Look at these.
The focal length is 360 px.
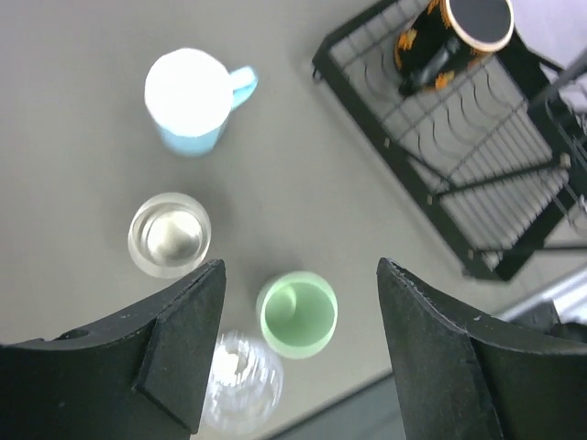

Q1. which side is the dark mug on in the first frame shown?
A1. right

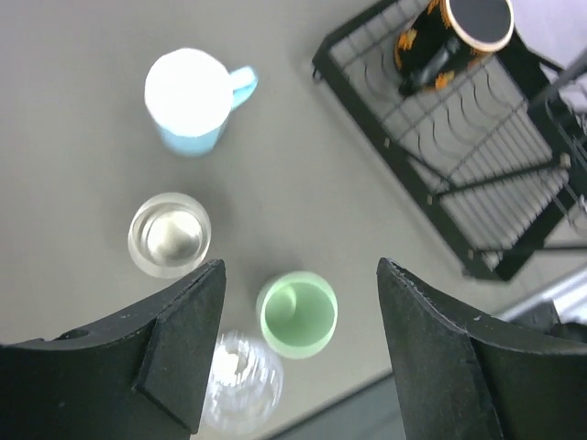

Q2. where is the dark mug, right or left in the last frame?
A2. right

